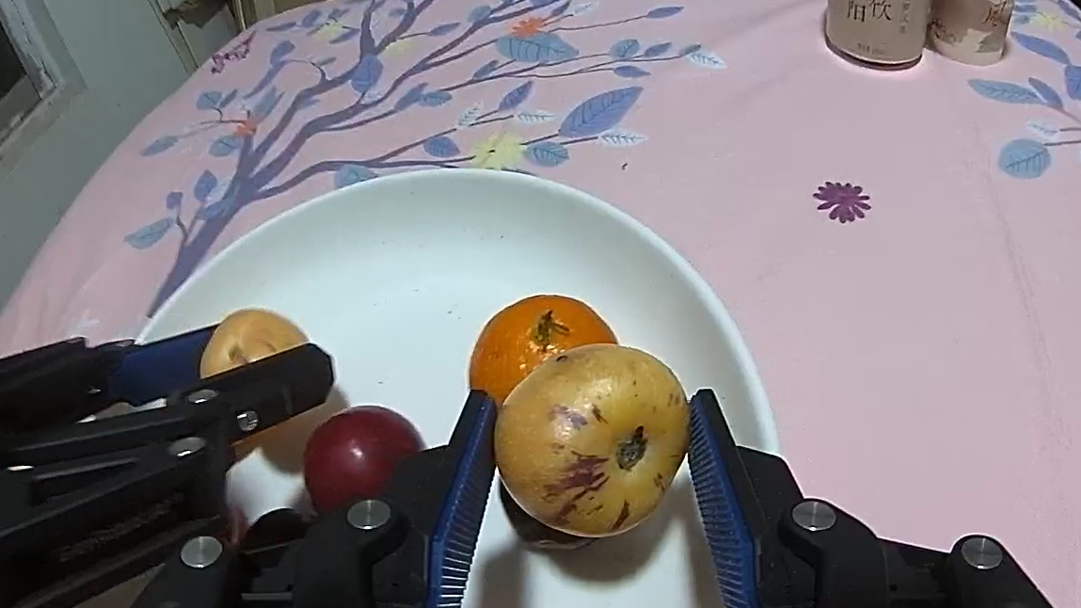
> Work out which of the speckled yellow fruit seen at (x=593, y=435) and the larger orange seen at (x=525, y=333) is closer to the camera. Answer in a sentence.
Of the speckled yellow fruit seen at (x=593, y=435) and the larger orange seen at (x=525, y=333), the shallower in depth is the speckled yellow fruit.
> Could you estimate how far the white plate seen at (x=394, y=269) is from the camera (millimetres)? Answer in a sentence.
Looking through the camera, the white plate seen at (x=394, y=269) is about 229 mm away.
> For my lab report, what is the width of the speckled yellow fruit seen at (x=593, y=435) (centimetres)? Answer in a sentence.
The real width of the speckled yellow fruit seen at (x=593, y=435) is roughly 3.7 cm.
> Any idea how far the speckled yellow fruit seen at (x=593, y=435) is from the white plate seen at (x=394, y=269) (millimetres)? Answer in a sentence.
The distance from the speckled yellow fruit seen at (x=593, y=435) to the white plate seen at (x=394, y=269) is 151 mm.
